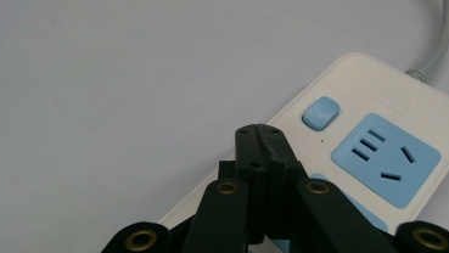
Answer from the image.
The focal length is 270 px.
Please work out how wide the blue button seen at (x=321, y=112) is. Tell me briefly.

About 1.1 cm.

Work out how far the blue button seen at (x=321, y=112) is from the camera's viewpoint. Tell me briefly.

12.0 cm, roughly.

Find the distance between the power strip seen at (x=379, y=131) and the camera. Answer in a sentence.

It's about 11.6 cm away.

